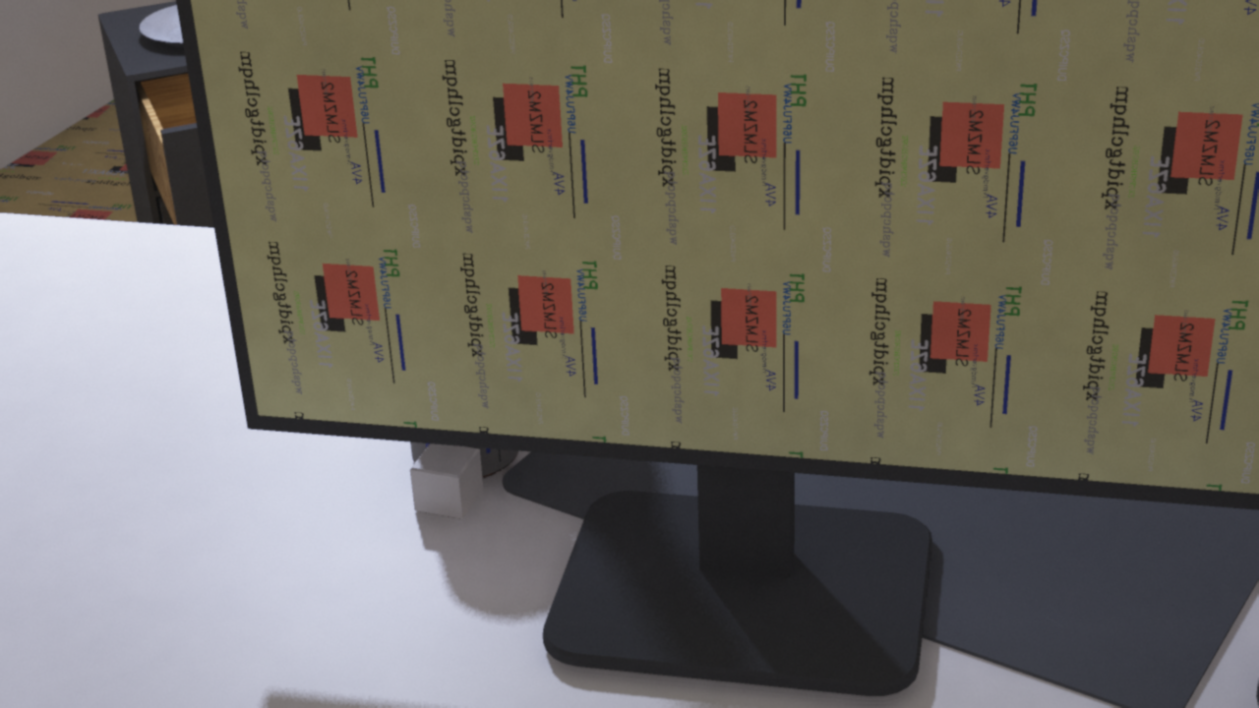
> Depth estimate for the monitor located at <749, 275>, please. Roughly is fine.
Around 1038 mm.
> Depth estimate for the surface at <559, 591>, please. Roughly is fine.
Around 1147 mm.
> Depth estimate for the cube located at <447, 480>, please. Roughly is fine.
Around 1224 mm.
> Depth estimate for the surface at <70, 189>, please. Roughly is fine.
Around 3860 mm.
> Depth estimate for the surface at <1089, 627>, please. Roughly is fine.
Around 1114 mm.
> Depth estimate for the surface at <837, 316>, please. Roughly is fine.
Around 1040 mm.
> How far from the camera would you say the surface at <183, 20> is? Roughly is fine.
Around 1029 mm.
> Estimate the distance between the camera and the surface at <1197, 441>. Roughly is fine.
Around 1035 mm.
